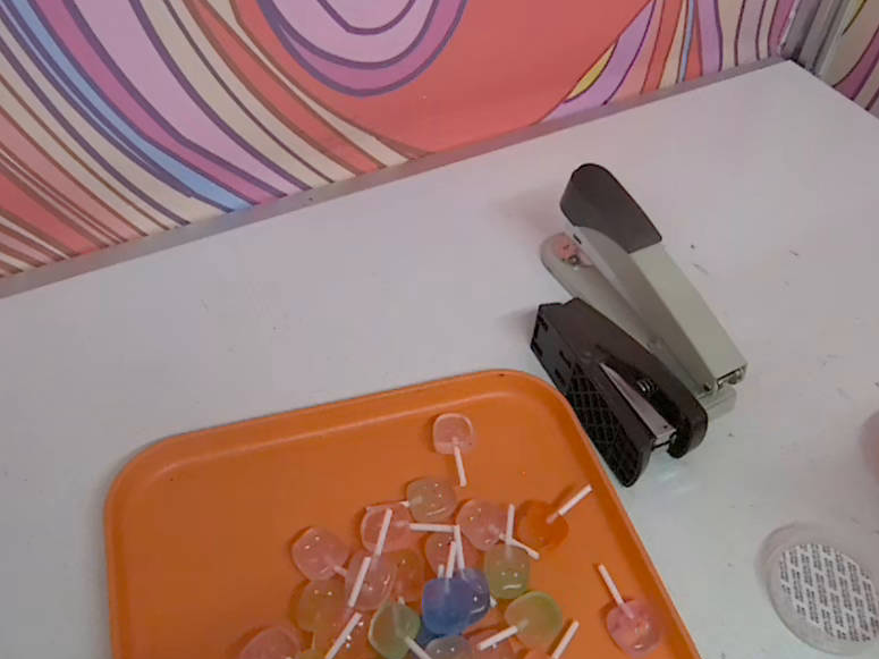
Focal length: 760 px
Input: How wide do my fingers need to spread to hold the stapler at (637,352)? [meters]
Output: 0.090 metres
